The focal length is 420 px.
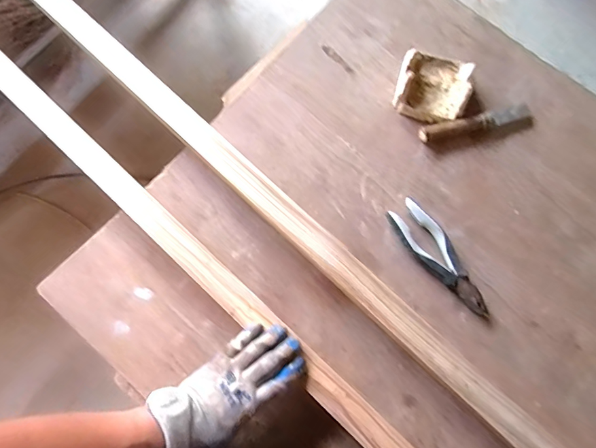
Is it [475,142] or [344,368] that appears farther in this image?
[475,142]

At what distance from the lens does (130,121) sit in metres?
1.48

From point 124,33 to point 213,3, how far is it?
1.150 ft

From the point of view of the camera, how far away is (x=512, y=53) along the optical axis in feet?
2.31

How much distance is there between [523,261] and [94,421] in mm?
603

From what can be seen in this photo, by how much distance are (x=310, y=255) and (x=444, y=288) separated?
206 millimetres

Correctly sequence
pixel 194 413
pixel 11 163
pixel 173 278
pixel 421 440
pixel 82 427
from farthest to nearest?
pixel 11 163 → pixel 173 278 → pixel 421 440 → pixel 194 413 → pixel 82 427

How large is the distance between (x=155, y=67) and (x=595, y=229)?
1520mm

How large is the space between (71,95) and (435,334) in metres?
1.53

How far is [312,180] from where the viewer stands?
0.67 m

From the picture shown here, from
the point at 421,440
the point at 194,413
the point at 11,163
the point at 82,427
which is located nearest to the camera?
the point at 82,427

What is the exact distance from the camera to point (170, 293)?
625 millimetres

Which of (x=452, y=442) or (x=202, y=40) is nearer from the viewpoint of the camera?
(x=452, y=442)

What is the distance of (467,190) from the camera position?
2.174ft

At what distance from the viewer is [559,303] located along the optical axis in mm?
621

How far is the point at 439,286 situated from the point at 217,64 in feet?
4.24

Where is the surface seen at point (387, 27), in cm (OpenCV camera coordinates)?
(15.3, -33.5, 71.8)

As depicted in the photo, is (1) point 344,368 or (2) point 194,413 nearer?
(2) point 194,413

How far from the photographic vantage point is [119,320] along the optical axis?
1.994 ft

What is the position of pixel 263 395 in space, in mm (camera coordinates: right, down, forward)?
(-42, 210, 515)

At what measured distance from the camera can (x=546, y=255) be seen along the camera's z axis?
0.64m

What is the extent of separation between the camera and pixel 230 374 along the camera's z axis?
0.52 metres

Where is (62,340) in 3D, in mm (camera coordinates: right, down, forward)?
(-768, 379, 1374)
